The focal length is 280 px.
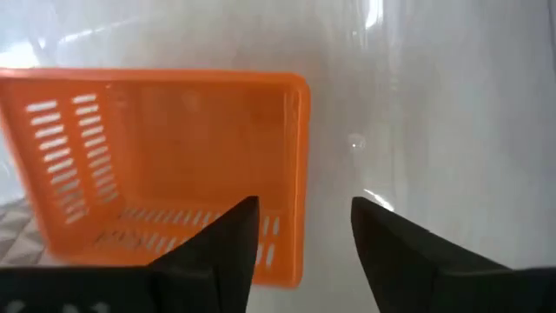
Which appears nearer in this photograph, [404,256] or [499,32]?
[404,256]

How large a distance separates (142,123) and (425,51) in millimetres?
188

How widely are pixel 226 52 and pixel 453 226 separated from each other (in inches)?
7.67

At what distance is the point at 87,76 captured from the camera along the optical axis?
132 mm

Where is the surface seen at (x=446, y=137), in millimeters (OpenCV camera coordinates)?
(104, -13, 176)

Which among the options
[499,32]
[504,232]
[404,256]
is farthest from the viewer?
[504,232]

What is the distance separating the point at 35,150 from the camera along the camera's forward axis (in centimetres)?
15.1

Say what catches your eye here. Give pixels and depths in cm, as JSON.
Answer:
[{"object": "orange basket", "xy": [165, 165], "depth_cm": 20.9}]

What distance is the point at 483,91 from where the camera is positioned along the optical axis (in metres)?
0.163

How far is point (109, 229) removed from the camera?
192mm

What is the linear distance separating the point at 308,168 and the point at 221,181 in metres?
0.065

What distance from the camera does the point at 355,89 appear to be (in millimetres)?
173

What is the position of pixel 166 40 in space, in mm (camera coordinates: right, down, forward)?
(-73, -75, 178)

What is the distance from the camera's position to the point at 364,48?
16.4 cm

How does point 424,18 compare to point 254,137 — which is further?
point 254,137

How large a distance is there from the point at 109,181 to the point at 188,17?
126 millimetres

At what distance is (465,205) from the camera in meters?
0.190

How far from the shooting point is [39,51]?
19.2 cm
